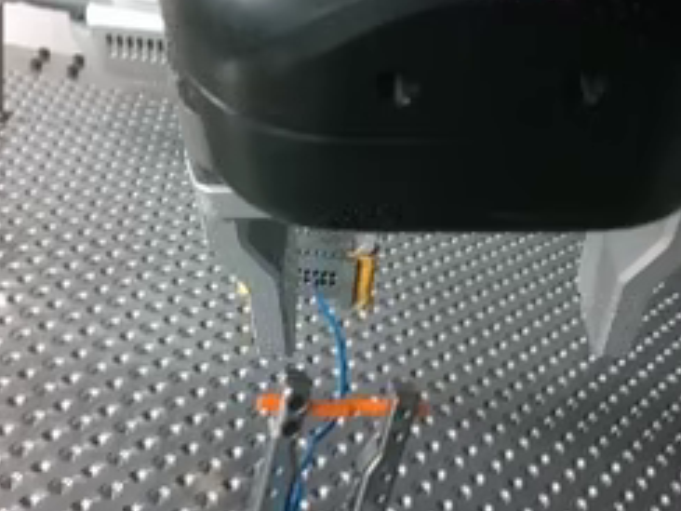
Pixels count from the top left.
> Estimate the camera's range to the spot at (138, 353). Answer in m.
0.441
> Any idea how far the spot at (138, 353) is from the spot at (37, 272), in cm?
8.9
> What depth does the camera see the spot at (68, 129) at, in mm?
654
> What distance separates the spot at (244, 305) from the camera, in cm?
50.0
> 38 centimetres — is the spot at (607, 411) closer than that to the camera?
no
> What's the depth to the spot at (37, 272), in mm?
485
